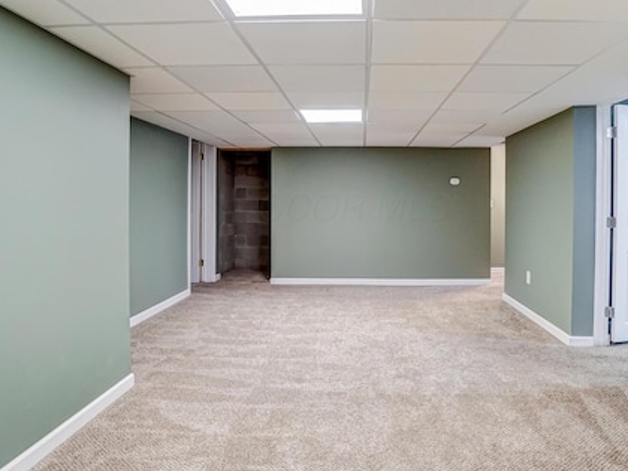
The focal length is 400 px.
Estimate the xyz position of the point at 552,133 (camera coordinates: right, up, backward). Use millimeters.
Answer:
(2448, 1042, -3758)

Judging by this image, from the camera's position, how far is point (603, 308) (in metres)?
3.49

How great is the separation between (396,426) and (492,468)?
570mm

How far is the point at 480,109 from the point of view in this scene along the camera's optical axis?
3.48m

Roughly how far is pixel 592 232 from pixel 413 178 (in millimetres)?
3079

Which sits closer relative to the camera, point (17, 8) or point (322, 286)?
point (17, 8)

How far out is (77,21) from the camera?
2.01 metres

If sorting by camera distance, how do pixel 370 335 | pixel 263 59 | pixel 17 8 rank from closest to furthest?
1. pixel 17 8
2. pixel 263 59
3. pixel 370 335

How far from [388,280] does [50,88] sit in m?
5.11

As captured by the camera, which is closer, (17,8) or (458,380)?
(17,8)

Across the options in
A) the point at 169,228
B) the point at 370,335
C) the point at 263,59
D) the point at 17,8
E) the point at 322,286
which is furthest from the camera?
the point at 322,286

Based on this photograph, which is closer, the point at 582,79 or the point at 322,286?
the point at 582,79

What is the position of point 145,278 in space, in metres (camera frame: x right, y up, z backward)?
(-1.86, -0.47, -4.77)

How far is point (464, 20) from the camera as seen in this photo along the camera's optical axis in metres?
1.75

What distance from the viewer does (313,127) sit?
4.66 m

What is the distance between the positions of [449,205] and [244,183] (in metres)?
3.98

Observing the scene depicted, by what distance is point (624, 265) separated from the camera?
11.2ft

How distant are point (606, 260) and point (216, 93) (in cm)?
375

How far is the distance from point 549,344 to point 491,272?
11.1 feet

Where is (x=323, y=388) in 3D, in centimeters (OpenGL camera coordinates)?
(9, -107, -292)

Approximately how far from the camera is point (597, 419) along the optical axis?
234 centimetres

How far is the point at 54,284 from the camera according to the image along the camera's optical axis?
7.65 ft

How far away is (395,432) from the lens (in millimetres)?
2336
